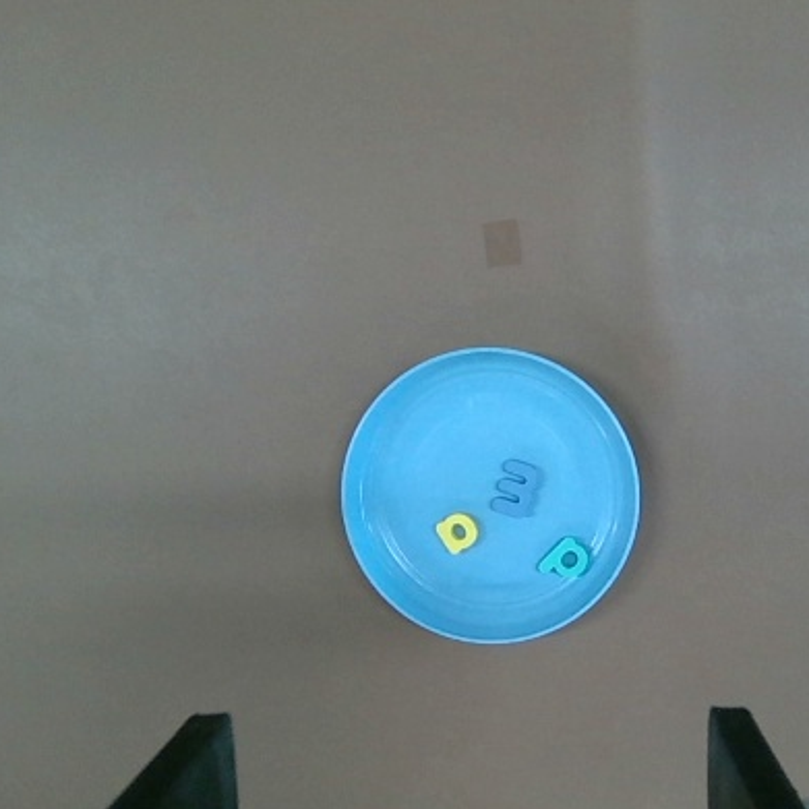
claw tip to the blue plate at <489, 487> distance	38.4 cm
